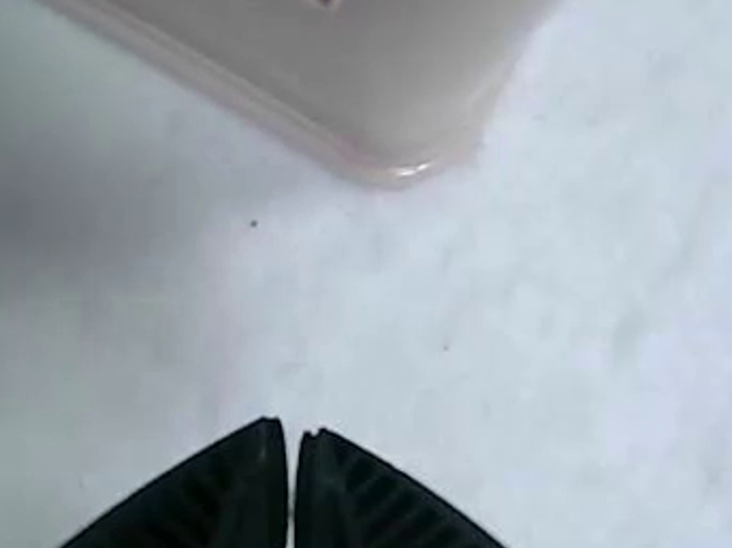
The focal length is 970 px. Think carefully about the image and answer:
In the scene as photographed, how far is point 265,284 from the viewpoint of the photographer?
17.9cm

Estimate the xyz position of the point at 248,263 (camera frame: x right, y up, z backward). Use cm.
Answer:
(-2.2, 0.2, -17.9)

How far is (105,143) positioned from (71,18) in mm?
24

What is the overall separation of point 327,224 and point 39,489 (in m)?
0.071

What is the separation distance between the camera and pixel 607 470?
7.23 inches

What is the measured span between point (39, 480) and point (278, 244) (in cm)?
6.1

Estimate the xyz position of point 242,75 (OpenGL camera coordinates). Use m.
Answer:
(-0.022, 0.035, -0.174)

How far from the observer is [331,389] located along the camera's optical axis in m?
0.178

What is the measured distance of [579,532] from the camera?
181mm

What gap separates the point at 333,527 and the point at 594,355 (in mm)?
85

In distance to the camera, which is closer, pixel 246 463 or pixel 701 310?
pixel 246 463

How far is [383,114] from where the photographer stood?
0.158 metres

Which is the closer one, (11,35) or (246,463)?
(246,463)

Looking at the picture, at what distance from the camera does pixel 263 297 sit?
179 millimetres

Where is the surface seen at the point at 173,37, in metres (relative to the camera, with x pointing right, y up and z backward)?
(-0.034, 0.042, -0.172)

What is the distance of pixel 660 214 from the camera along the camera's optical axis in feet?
0.630

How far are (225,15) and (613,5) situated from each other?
0.085 m

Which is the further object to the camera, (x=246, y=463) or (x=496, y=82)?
(x=496, y=82)

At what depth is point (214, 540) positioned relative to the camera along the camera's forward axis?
10.7 centimetres

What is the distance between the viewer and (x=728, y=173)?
195 mm

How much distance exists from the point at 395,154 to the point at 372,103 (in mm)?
23
